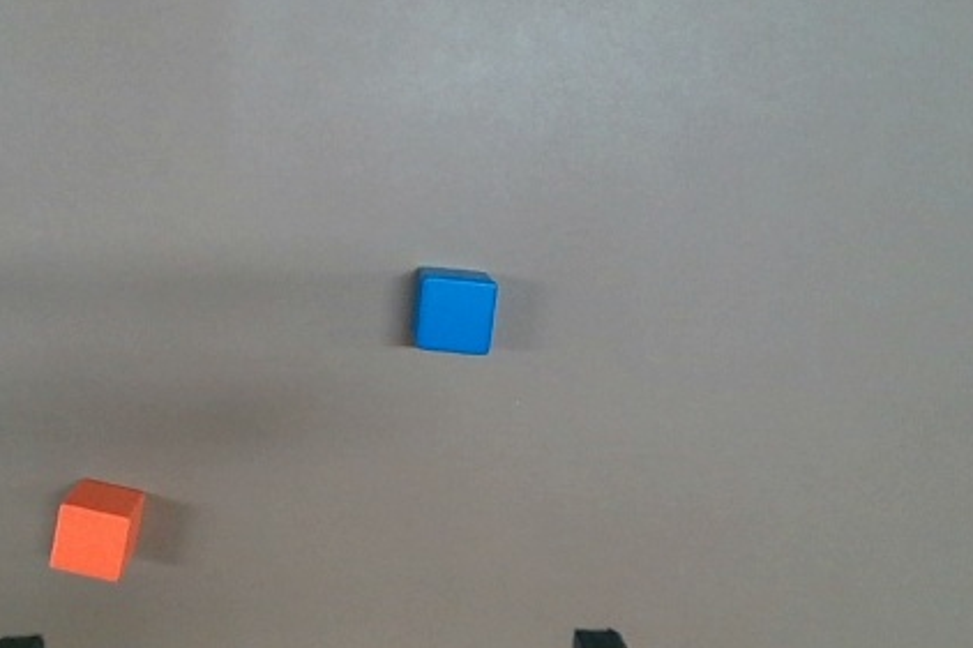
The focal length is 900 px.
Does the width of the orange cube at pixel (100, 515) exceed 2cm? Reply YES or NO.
YES
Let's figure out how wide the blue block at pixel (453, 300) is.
About 5.0cm
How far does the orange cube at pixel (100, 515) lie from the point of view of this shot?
About 62.0cm
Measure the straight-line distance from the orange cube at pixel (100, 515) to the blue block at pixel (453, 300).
About 28.6cm
